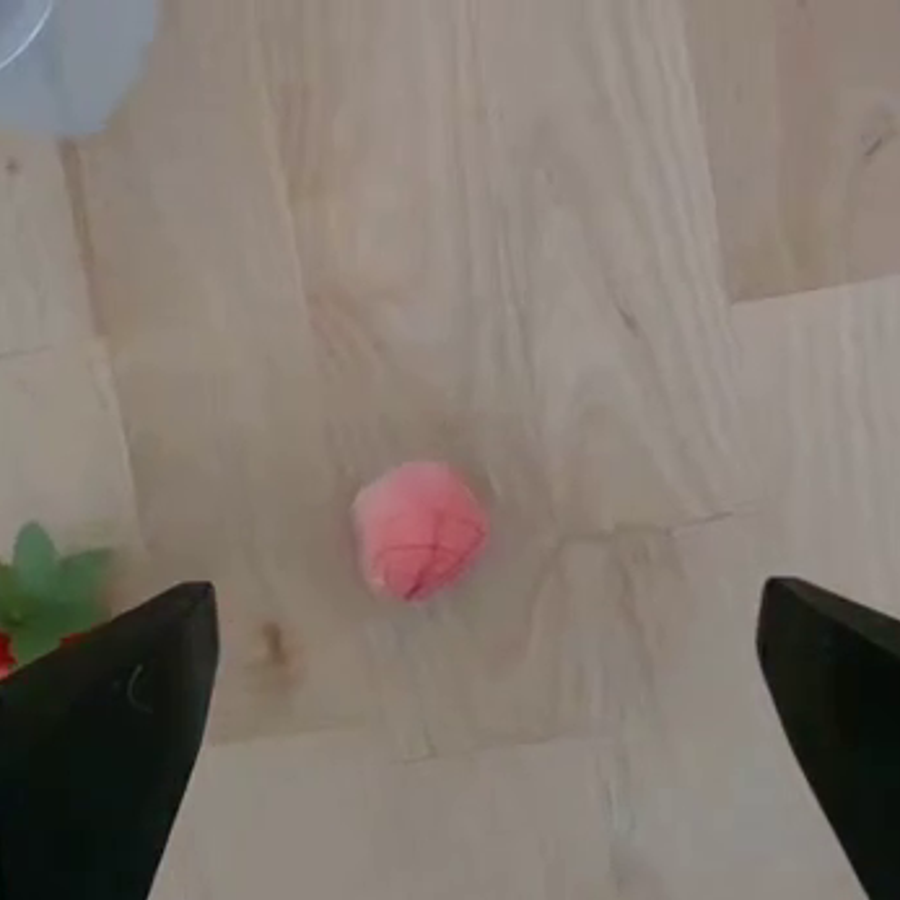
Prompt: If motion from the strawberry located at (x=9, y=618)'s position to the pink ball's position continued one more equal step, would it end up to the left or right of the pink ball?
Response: right

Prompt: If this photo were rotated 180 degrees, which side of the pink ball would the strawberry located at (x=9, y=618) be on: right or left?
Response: right

